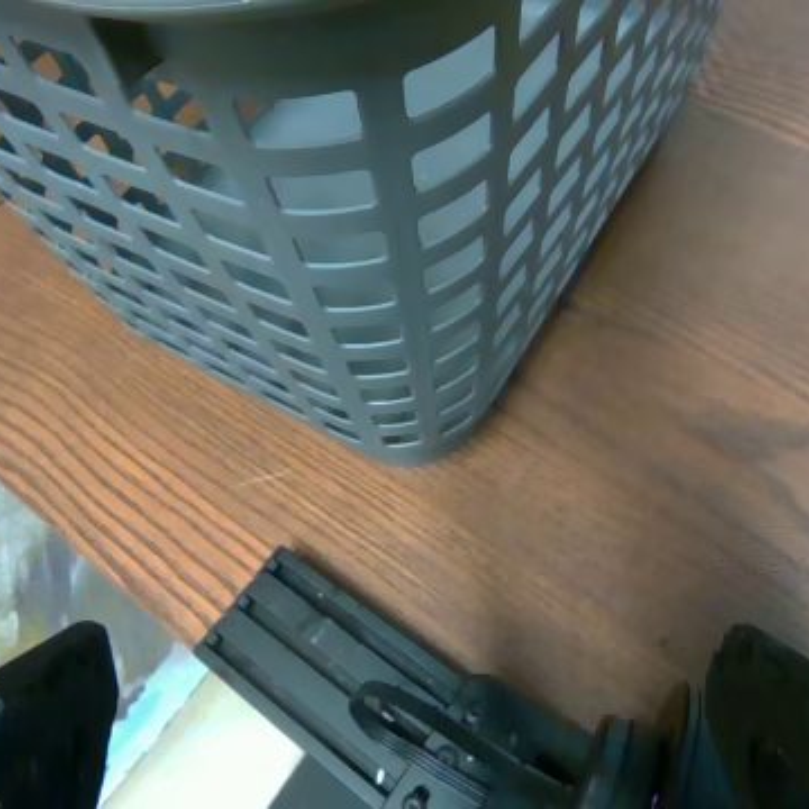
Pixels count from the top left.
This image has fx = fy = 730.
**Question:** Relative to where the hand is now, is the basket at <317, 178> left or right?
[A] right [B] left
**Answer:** B

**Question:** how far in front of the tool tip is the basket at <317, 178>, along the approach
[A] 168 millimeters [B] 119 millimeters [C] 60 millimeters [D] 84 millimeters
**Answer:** B

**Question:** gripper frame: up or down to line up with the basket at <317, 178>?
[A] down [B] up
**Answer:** B

